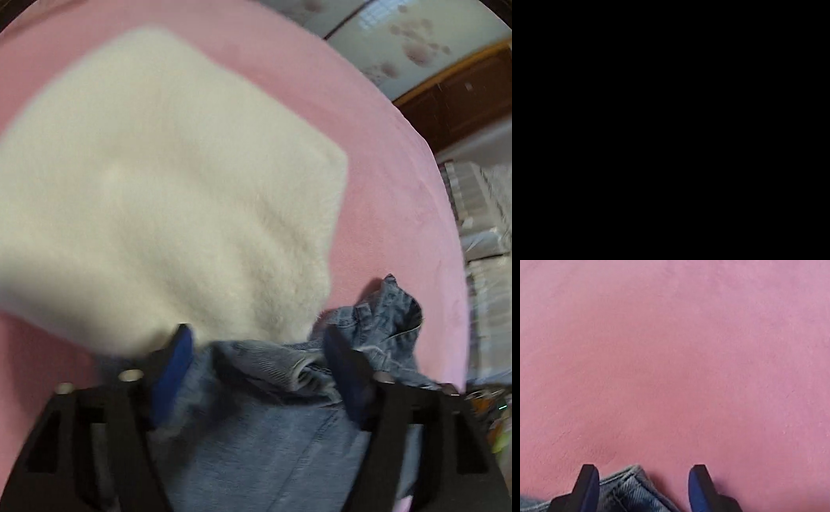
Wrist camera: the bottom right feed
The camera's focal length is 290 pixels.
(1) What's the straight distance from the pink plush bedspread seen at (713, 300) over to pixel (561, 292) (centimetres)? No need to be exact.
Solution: About 19 cm
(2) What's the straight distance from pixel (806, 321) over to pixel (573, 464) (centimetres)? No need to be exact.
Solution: About 18 cm
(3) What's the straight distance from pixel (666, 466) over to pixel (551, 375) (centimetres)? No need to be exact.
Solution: About 14 cm
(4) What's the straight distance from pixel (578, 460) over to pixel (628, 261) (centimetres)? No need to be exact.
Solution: About 20 cm
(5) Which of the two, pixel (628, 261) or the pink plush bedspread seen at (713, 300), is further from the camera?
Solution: Pixel (628, 261)
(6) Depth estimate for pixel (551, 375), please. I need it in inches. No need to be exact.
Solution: About 9 in
